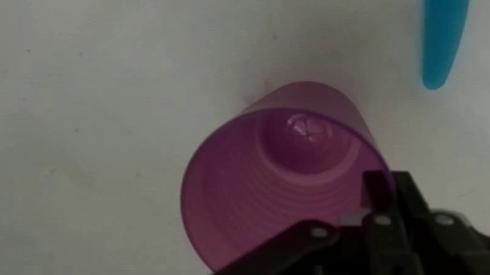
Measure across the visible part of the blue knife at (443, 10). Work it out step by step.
Physical size ≈ 2.1 cm
Endpoints: (420, 10), (468, 10)
Size in pixels = 468 − 420 = 48 px
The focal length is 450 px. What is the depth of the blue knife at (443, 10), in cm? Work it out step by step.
Distance from the camera = focal length × physical size ÷ size in pixels = 450 × 2.1 ÷ 48 = 19.7 cm
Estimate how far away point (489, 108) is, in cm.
23.0
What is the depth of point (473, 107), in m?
0.230
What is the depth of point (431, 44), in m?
0.212
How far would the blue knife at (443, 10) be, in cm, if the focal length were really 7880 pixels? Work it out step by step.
Distance from the camera = focal length × physical size ÷ size in pixels = 7880 × 2.1 ÷ 48 = 344.8 cm
